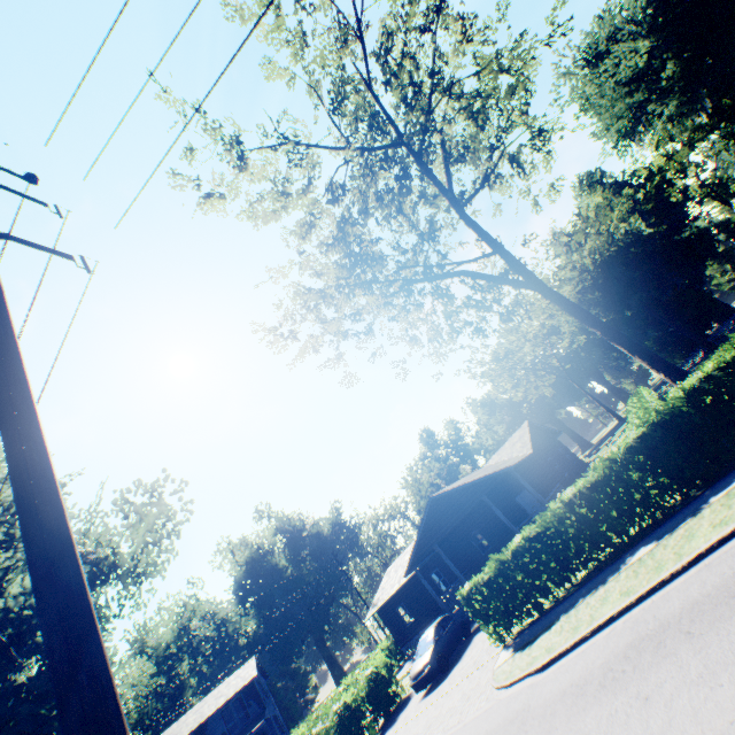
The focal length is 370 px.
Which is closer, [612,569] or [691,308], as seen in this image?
[612,569]

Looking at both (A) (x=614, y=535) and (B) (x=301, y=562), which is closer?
(A) (x=614, y=535)

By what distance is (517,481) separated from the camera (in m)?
26.2

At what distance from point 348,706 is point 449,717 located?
9711mm

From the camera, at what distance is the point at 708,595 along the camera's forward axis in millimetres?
6535

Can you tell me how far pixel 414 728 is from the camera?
45.4 ft

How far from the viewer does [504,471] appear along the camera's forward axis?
21922 mm

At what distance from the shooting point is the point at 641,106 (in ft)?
133

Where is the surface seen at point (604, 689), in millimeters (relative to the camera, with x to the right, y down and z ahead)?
(4310, 5855, 6680)

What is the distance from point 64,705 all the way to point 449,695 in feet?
55.5

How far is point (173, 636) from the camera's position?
66.2 metres

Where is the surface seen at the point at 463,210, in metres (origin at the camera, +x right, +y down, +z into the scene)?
(4.14, -6.77, 15.86)

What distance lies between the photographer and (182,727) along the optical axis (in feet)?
117

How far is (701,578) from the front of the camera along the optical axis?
715 centimetres

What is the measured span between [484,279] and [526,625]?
46.9ft

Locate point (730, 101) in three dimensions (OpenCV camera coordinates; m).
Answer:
(41.48, -30.34, 41.94)

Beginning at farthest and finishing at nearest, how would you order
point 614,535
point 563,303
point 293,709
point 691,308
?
point 293,709 > point 691,308 > point 563,303 > point 614,535

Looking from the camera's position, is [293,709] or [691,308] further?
[293,709]

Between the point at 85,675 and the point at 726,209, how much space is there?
362ft

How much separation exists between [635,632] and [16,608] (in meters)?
17.3

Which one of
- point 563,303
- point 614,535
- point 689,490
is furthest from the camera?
point 563,303

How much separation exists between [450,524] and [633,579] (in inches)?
608

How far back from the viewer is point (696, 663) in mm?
5438
